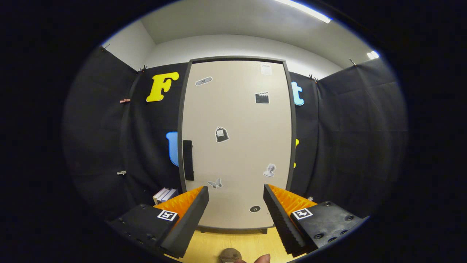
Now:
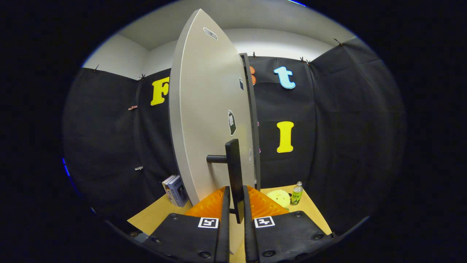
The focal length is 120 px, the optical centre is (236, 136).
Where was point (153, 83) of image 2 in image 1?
[154, 77]
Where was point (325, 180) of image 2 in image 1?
[321, 196]
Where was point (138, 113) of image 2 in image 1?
[130, 109]
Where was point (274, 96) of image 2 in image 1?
hidden
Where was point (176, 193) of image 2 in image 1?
hidden
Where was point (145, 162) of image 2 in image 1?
[128, 166]
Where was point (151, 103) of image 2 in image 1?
[147, 99]
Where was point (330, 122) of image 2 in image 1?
[331, 141]
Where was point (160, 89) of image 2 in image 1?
[161, 84]
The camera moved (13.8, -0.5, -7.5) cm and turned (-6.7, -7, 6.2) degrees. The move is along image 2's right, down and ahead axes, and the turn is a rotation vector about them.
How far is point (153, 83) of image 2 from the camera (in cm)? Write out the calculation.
Same point in image 1: (154, 77)
Lens distortion: too large to triangulate
Depth ≈ 89.2 cm
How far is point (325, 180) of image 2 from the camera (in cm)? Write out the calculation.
Same point in image 1: (321, 196)
Lens distortion: too large to triangulate
Depth ≈ 79.5 cm
